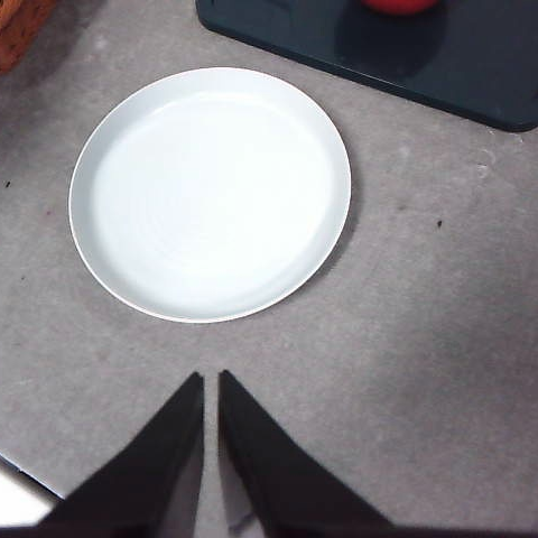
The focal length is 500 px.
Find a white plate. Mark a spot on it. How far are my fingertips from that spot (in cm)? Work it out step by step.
Where the fingertips would meet: pixel (212, 389), depth ~ 12.3 cm
White plate: pixel (211, 187), depth ~ 34.8 cm
Forward = object depth - fingertip depth = 34.8 - 12.3 = 22.5 cm
Right of the fingertips ~ 0.1 cm
Down from the fingertips ~ -8.5 cm
Distance = sqrt(forward**2 + right**2 + down**2) = sqrt(22.5**2 + 0.1**2 + (-8.5)**2) = 24.1 cm
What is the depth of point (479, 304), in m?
0.30
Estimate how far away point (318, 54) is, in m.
0.37
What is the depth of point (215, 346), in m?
0.31
